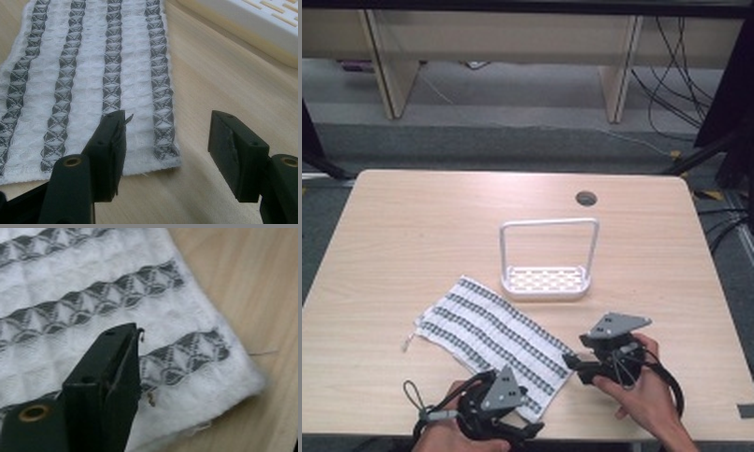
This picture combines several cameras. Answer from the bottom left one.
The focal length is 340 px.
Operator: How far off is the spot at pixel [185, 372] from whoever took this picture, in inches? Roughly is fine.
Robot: 5 in
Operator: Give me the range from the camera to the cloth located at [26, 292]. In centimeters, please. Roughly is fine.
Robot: 14 cm
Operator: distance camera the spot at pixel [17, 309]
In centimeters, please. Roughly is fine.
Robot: 14 cm
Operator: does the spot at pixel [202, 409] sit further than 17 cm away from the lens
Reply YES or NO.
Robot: NO
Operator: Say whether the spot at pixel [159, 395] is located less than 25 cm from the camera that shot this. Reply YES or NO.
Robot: YES
